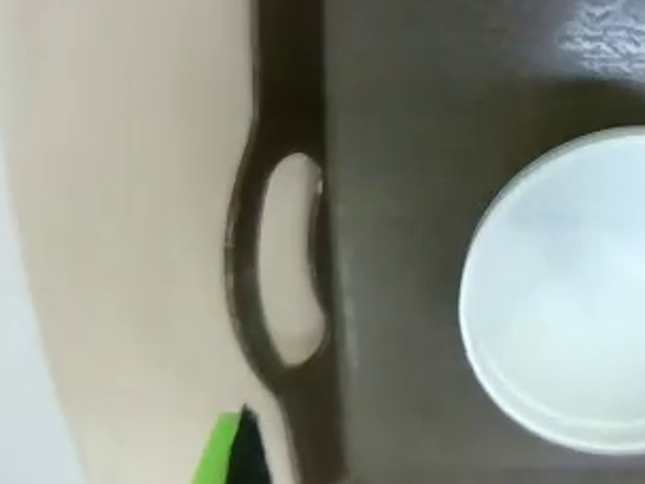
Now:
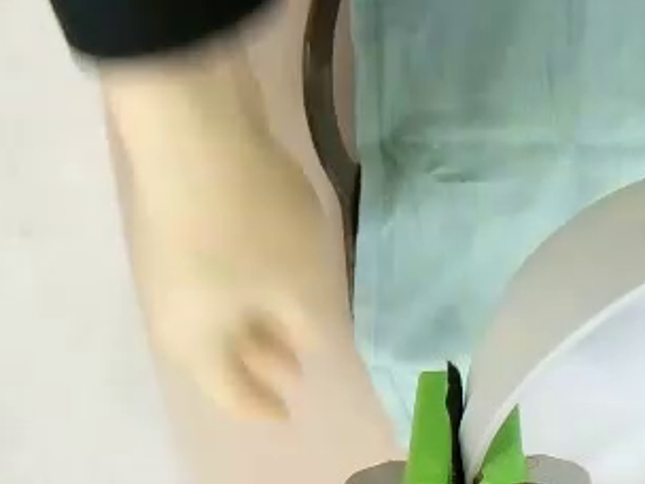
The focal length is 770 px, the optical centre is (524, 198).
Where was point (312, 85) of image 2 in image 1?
[237, 291]
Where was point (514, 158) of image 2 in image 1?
hidden
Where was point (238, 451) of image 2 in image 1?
out of view
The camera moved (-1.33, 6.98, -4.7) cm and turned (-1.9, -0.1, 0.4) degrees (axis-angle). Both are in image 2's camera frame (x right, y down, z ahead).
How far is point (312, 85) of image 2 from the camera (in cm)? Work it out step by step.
Same point in image 1: (237, 291)
Lens distortion: too large to triangulate
Depth by eye ≈ 30.1 cm
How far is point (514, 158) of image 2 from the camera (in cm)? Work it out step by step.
Same point in image 1: hidden, so can't triangulate
Depth by eye ≈ 35.2 cm
